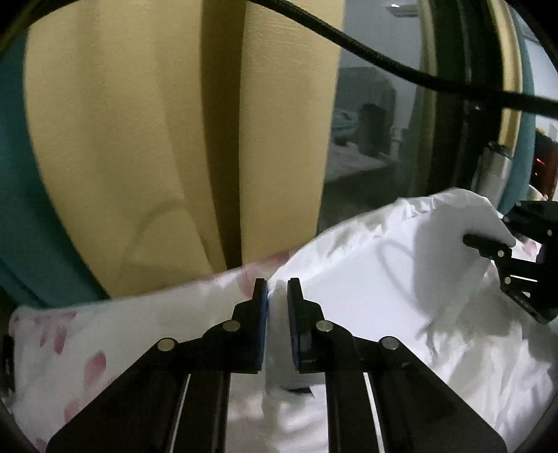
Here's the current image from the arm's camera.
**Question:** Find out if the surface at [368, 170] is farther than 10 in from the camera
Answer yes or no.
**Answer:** Yes.

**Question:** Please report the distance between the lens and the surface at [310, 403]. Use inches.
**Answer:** ~4.5 in.

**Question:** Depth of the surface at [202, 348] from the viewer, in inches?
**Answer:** ~2.5 in.

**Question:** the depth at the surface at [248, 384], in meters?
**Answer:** ~0.133 m.

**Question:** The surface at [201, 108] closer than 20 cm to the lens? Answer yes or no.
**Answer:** Yes.

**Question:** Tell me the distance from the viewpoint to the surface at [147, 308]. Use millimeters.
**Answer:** ~184 mm.

